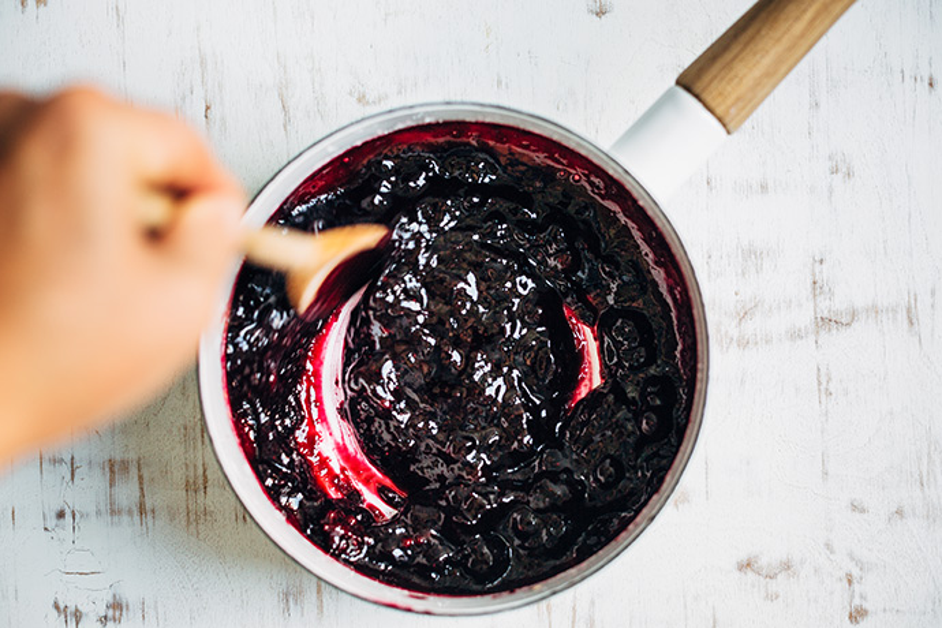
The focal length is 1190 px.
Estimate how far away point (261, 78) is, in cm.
47.4
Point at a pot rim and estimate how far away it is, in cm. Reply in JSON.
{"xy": [228, 430], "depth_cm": 39.7}
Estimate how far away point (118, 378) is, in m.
0.303
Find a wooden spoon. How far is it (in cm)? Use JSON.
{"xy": [296, 254], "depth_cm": 39.5}
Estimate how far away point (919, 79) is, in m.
0.483
